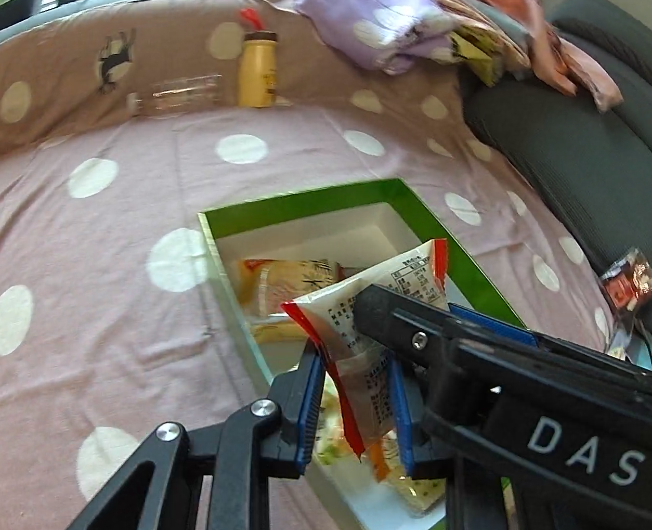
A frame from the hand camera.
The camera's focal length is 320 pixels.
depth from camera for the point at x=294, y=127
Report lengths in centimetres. It's 46.1 centimetres away.
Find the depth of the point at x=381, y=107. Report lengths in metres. Roughly 0.616 metres from the viewpoint.
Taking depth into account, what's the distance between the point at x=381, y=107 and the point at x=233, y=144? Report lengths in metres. Estimated: 0.367 metres.
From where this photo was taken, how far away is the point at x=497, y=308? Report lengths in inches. That's 9.8 inches.
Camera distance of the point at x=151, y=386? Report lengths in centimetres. Around 19.6 centimetres.
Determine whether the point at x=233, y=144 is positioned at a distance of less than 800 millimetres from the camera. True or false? True
